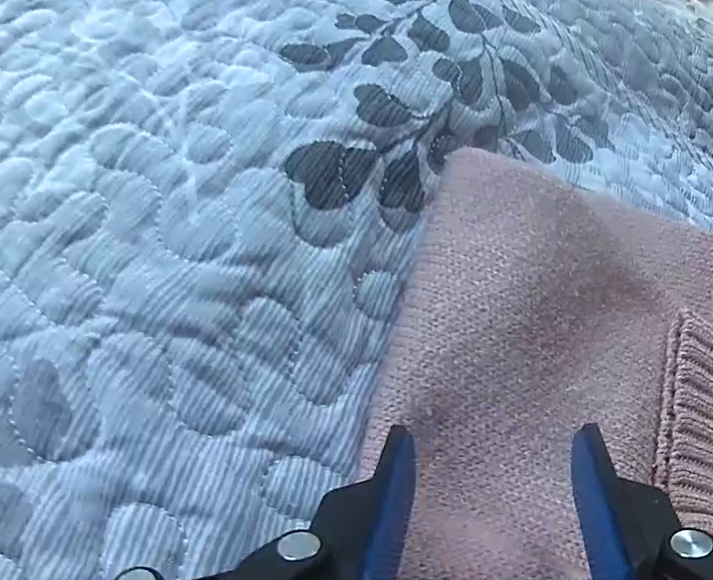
Q1. Estimate depth: the sweater seen at (566, 315). Answer in mm. Just the number.
A1. 156

Q2. Is the spot at pixel (605, 321) further away from the camera than the spot at pixel (331, 462)? Reply YES or NO.
A2. YES.

Q3. Am I right that the spot at pixel (156, 5) is closer to the camera than the spot at pixel (80, 239), or not? Reply YES or NO.
A3. NO.

